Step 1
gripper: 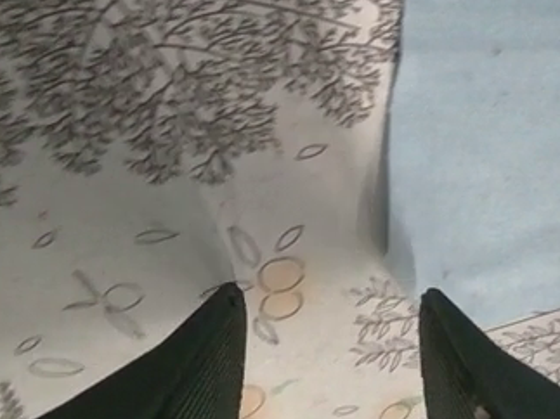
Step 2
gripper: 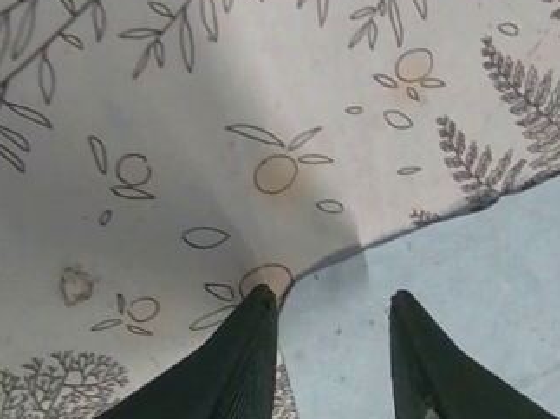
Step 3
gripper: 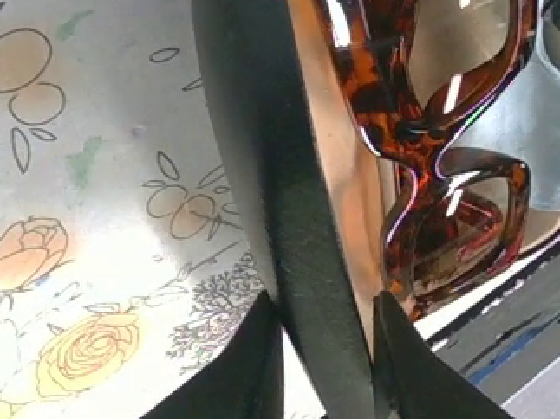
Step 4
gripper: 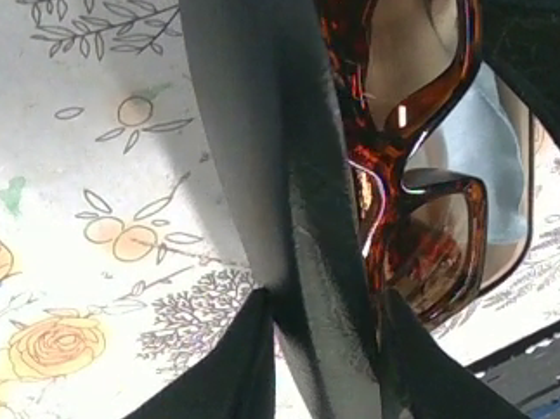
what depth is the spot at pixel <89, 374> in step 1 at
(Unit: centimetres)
15.5 cm
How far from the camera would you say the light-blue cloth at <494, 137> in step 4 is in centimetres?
17.9 cm
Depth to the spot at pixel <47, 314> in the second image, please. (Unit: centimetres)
13.6 cm
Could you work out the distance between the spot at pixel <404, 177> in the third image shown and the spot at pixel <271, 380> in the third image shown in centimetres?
6.7 cm
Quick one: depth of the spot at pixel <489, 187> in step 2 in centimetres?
16.2 cm
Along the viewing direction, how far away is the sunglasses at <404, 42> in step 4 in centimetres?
15.3 cm
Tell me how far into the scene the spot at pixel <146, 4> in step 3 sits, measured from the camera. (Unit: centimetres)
13.7 cm
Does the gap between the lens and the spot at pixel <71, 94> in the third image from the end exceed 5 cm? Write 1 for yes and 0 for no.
1
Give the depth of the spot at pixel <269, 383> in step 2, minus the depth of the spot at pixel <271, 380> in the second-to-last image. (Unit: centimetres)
3.0 cm
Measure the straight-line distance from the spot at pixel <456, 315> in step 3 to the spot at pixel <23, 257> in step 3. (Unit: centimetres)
20.2 cm
